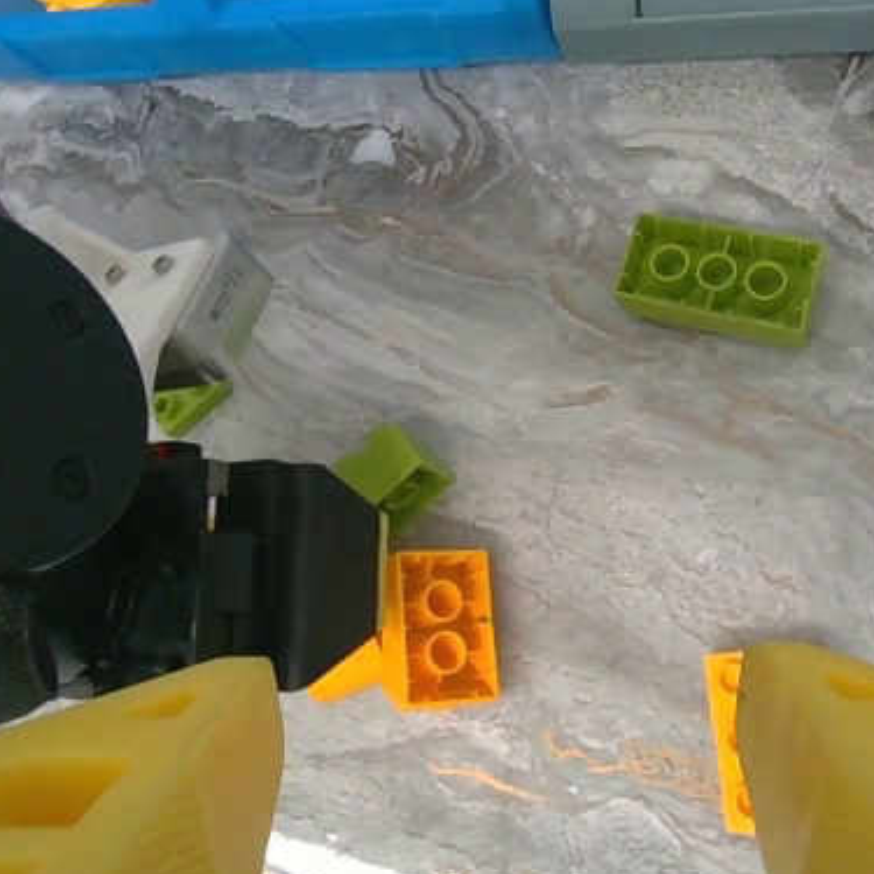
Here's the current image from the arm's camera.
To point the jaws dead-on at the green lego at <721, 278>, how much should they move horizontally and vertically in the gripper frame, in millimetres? right 76 and down 39
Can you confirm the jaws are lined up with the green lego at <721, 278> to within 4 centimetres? no
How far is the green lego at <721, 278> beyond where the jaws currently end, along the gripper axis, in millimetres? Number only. 221
